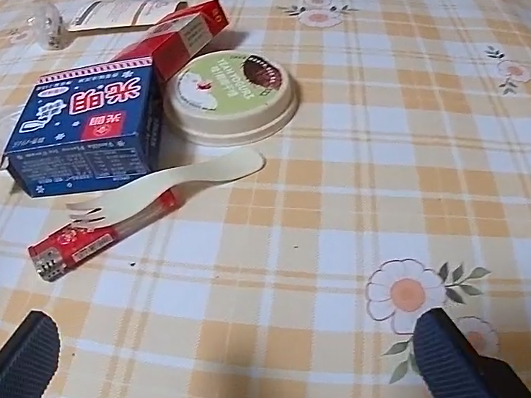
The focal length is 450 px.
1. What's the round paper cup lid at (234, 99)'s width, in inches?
Around 3 in.
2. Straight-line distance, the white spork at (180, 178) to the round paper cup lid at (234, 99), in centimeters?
Around 7 cm.
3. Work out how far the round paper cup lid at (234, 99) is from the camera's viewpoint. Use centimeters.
Around 27 cm.
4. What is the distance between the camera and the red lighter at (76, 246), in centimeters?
Around 21 cm.
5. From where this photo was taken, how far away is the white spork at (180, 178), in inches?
Around 9 in.
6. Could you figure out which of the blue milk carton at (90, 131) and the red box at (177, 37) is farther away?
The red box.
